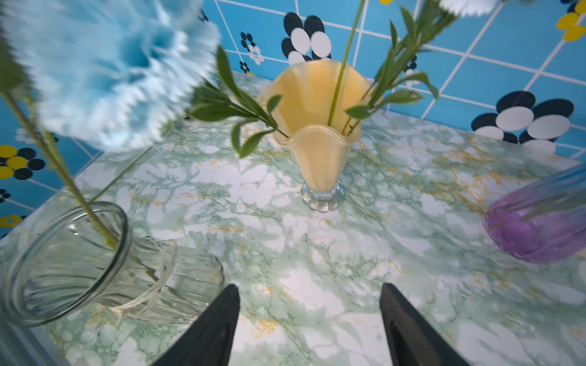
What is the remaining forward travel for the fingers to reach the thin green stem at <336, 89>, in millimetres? 222 millimetres
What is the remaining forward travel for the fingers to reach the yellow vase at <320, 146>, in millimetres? 164 millimetres
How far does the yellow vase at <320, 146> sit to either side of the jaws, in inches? right 0.7 inches
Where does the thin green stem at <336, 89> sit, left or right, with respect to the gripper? right
